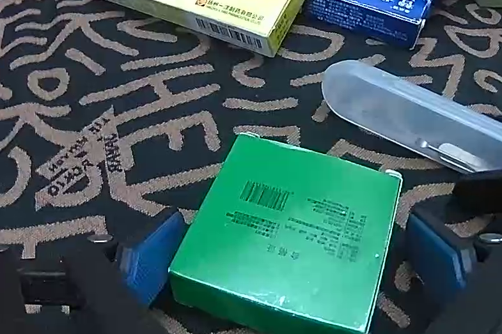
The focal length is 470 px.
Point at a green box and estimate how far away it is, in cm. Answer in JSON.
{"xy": [285, 244], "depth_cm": 13.0}
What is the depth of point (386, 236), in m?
0.134
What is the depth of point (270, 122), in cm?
19.9
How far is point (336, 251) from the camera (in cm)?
13.0
